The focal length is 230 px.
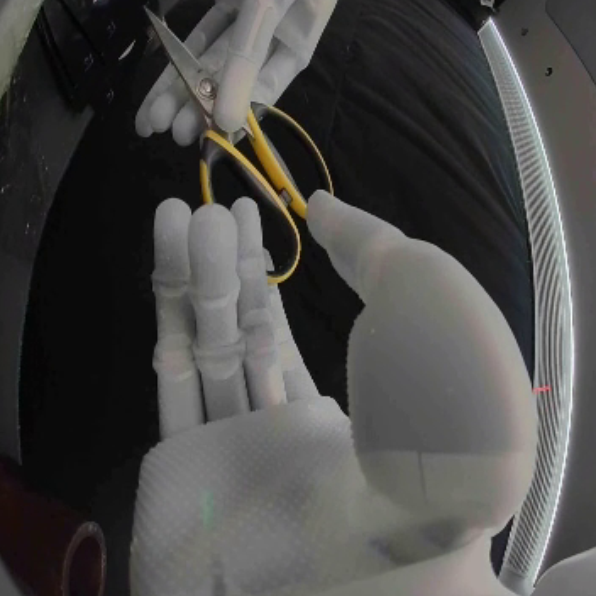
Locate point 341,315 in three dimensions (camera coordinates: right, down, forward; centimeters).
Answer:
(10.2, 3.4, 53.3)

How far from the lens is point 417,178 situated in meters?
0.646

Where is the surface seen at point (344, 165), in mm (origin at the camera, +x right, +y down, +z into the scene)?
(120, -286, 563)

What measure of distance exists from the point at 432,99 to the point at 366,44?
34.8 cm

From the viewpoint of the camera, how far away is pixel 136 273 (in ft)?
1.319

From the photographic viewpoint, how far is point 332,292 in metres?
0.531

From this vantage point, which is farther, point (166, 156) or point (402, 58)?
point (402, 58)

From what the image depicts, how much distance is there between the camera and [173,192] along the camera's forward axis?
433 millimetres

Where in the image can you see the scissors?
(254, 183)

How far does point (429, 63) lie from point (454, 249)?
80.2cm

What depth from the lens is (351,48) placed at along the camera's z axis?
0.616m

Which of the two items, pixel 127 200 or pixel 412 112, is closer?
pixel 127 200

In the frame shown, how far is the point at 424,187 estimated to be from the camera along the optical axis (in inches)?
25.67

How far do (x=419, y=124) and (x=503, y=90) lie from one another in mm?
1378

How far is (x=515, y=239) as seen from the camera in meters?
0.850

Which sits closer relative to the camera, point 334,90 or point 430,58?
point 334,90

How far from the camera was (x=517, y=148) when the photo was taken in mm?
947

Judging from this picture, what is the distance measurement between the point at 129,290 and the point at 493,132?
1775 millimetres
